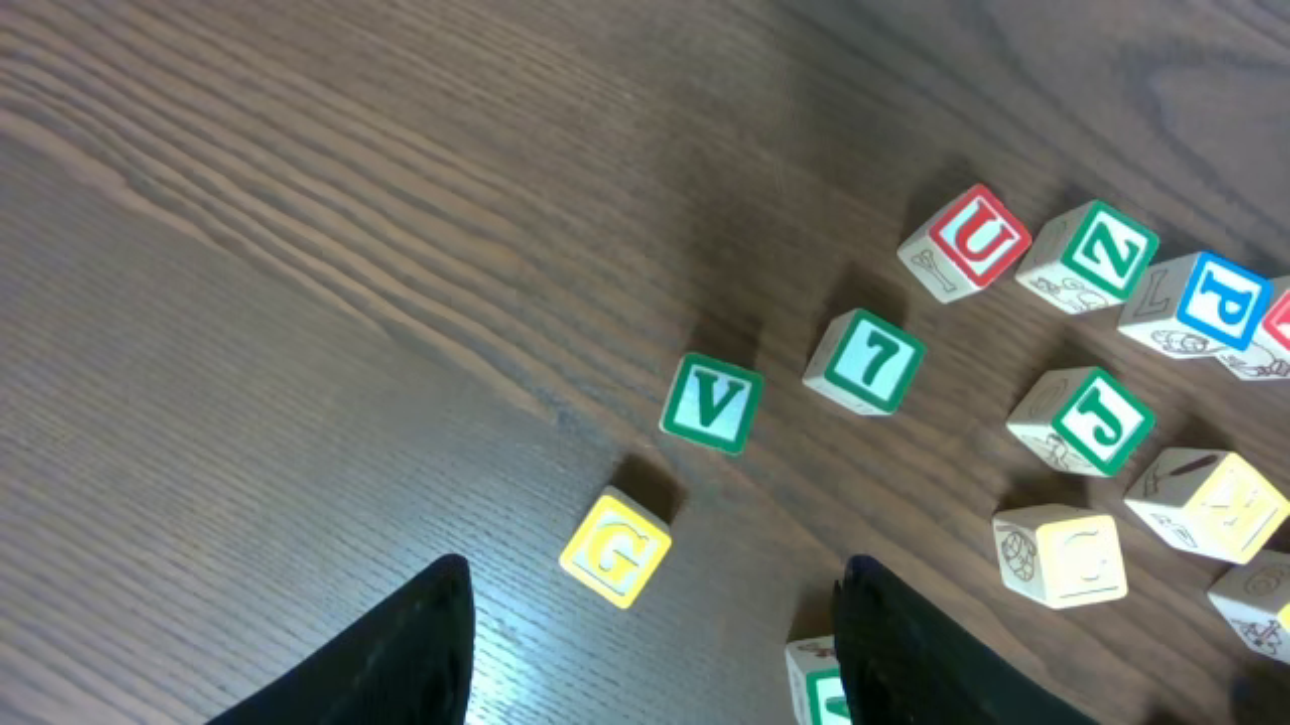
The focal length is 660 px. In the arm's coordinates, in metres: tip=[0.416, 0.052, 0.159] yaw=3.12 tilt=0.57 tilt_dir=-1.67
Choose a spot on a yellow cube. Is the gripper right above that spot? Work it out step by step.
Yellow cube: at (619, 544)
Where the gripper would land: (627, 501)
Error right in the image ≈ -0.002 m
Error up in the image ≈ -0.015 m
Image right, in the arm's axes = (cos(yaw), sin(yaw)) = (cos(3.12), sin(3.12)) = (-1.000, 0.022)
Image up, in the arm's axes = (-sin(yaw), cos(yaw)) = (-0.022, -1.000)
Move = error right * image right + error up * image up = -0.002 * (-1.000, 0.022) + (-0.015) * (-0.022, -1.000) = (0.002, 0.015) m
Target = tip + move = (0.416, 0.052) + (0.002, 0.015) = (0.418, 0.067) m
Distance to move = sqrt(0.002^2 + 0.015^2) = 0.015 m
Lined up (within 0.02 m)? 0.015 < 0.02, so yes
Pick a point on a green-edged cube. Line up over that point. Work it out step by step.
Green-edged cube: at (714, 395)
Where the gripper would land: (627, 501)
Error right in the image ≈ 0.031 m
Error up in the image ≈ 0.038 m
Image right, in the arm's axes = (cos(yaw), sin(yaw)) = (cos(3.12), sin(3.12)) = (-1.000, 0.022)
Image up, in the arm's axes = (-sin(yaw), cos(yaw)) = (-0.022, -1.000)
Move = error right * image right + error up * image up = 0.031 * (-1.000, 0.022) + 0.038 * (-0.022, -1.000) = (-0.032, -0.037) m
Target = tip + move = (0.416, 0.052) + (-0.032, -0.037) = (0.384, 0.015) m
Distance to move = sqrt((-0.032)^2 + (-0.037)^2) = 0.049 m
Lined up to begin with (within 0.02 m)? 0.049 >= 0.02, so no
